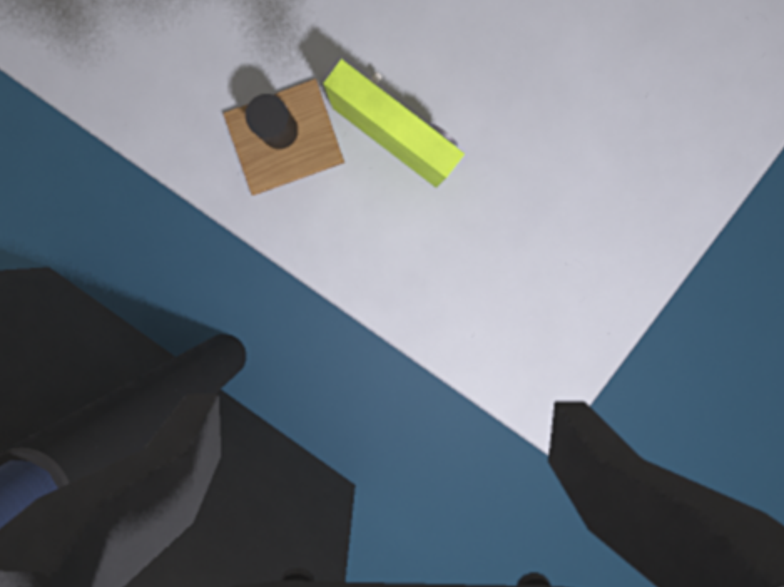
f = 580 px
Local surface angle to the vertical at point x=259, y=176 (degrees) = 90
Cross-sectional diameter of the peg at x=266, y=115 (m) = 0.033
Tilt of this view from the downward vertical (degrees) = 5
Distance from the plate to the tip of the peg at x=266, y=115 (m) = 0.055
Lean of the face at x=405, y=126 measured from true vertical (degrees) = 90
